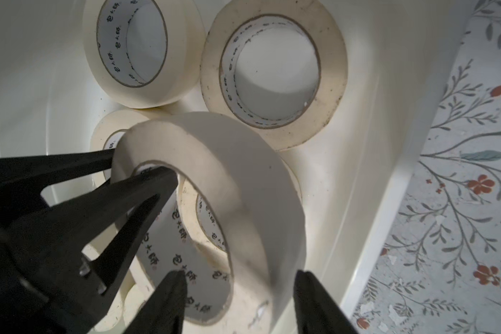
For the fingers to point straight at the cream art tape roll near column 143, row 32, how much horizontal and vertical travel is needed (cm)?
left: 10.7 cm; up: 7.5 cm
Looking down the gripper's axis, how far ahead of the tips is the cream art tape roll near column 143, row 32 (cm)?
21.2 cm
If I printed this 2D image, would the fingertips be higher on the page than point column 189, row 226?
no
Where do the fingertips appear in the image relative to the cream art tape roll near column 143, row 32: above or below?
below
